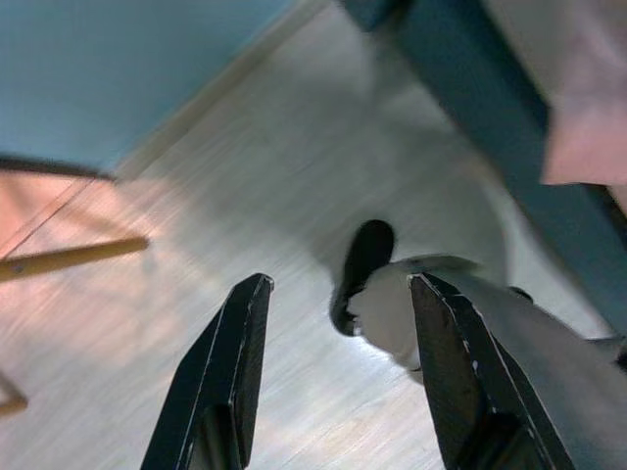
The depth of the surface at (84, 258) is 50.3 cm.
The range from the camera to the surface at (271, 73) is 62.3 cm.
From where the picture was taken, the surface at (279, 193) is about 63.3 cm away.
